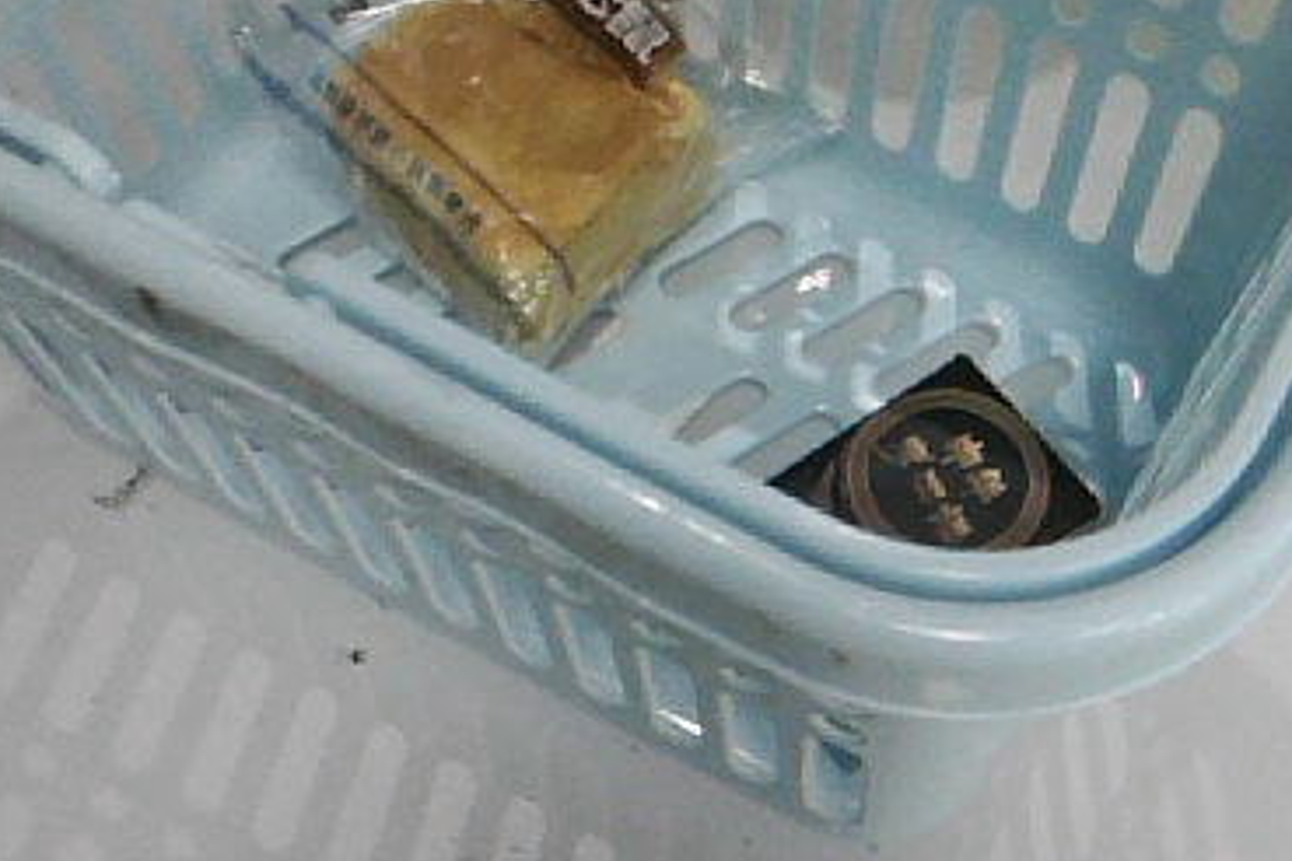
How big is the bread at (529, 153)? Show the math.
Real span ≈ 8.3 cm
Endpoints: (391, 14), (638, 262)
Span in the image = sqrt((638 - 391)^2 + (262 - 14)^2) = 350 px
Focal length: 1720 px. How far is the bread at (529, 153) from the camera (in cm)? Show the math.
Distance = focal length * real span / span in the image = 1720 * 8.3 / 350 = 40.8 cm
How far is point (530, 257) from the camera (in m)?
0.408
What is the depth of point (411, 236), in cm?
42.8
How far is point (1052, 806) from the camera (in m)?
0.413
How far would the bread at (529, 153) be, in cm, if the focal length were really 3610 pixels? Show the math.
Distance = focal length * real span / span in the image = 3610 * 8.3 / 350 = 85.6 cm
